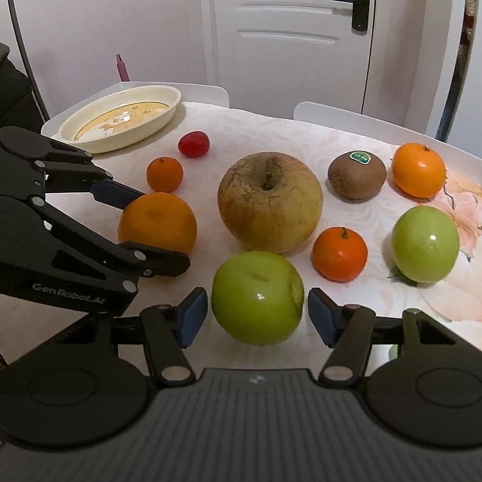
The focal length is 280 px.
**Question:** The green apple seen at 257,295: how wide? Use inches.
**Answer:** 1.7 in

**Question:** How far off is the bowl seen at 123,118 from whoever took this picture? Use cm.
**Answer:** 39.1 cm

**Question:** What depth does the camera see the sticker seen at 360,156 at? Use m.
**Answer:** 0.233 m

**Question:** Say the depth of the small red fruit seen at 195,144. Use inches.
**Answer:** 11.4 in

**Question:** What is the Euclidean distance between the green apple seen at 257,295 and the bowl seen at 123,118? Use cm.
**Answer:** 40.7 cm

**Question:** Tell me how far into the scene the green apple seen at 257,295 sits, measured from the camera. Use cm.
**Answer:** 11.8 cm

